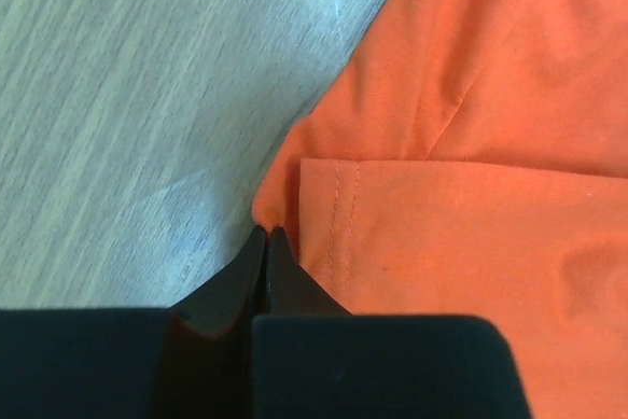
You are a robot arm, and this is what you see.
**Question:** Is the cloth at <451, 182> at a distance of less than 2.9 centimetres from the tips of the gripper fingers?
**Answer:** No.

